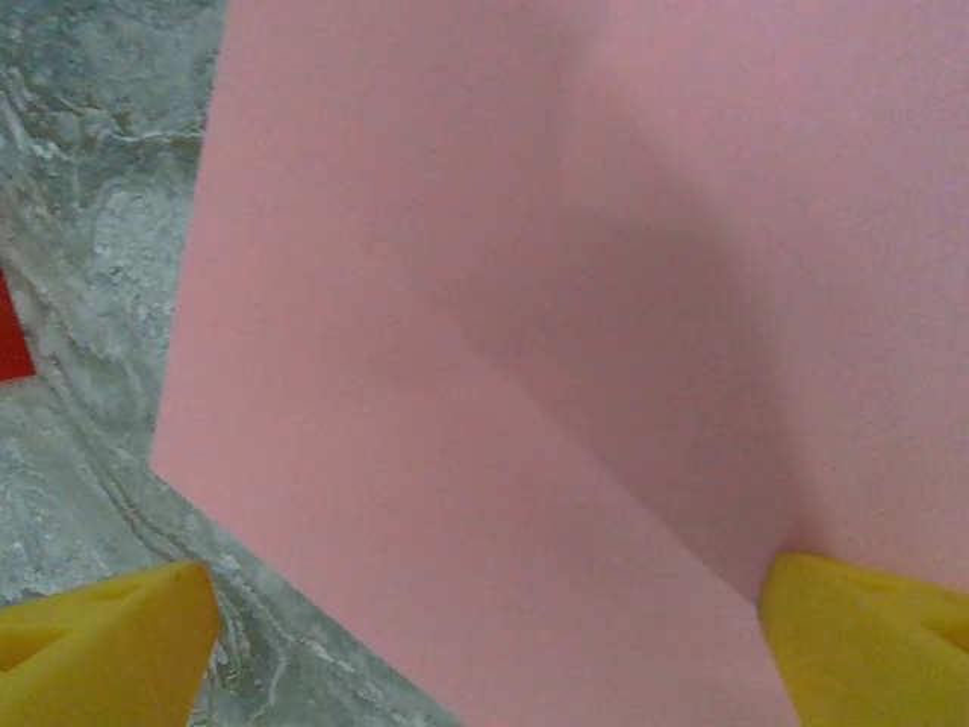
How far must I push the gripper forward so the fingertips line up with the sheet at pixel (500, 333)? Approx. 30mm.
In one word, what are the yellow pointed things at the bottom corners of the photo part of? Gripper
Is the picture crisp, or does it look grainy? It looks somewhat grainy and soft, with dim, muted lighting.
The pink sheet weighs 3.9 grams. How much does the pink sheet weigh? The pink sheet weighs 3.9 grams.
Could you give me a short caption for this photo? Yellow gripper fingers hover over a pink sheet on a grey-green marbled surface.
